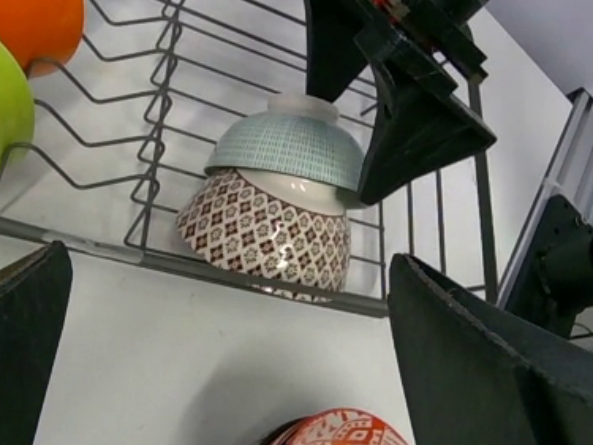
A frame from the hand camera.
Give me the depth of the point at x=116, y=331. About 15.0 in
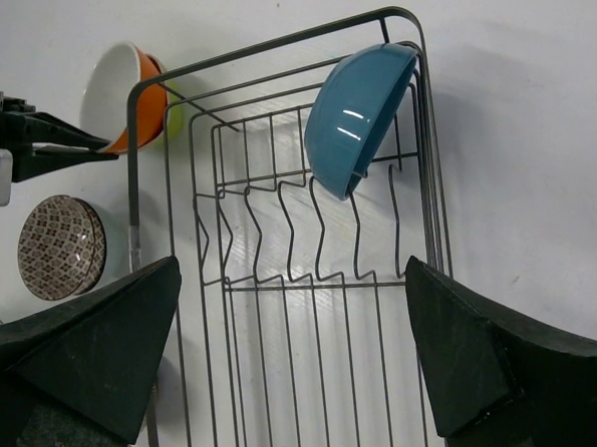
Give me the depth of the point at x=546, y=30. About 12.2 in
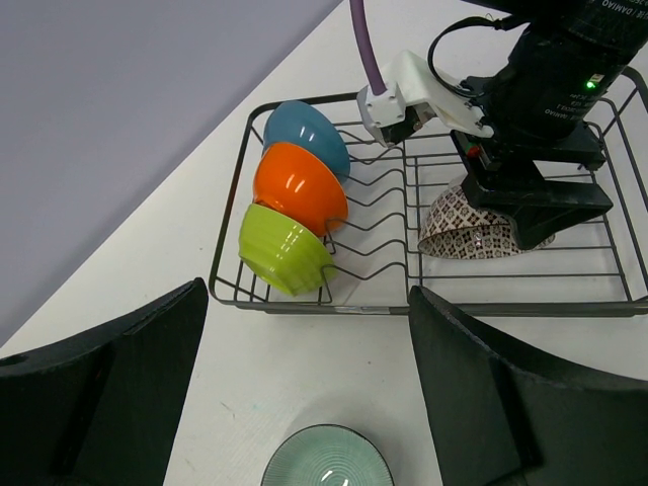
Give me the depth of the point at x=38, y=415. About 2.5 in
